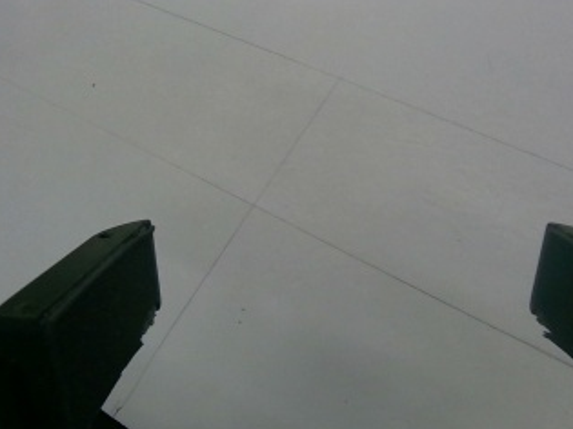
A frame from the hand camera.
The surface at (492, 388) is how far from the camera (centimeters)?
15.6 cm
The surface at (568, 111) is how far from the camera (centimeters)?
20.7 cm
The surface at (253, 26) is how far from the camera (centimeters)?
25.1 cm
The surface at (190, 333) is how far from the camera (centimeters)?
17.6 cm
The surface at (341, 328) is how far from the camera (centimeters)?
17.2 cm
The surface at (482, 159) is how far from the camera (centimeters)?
20.0 cm
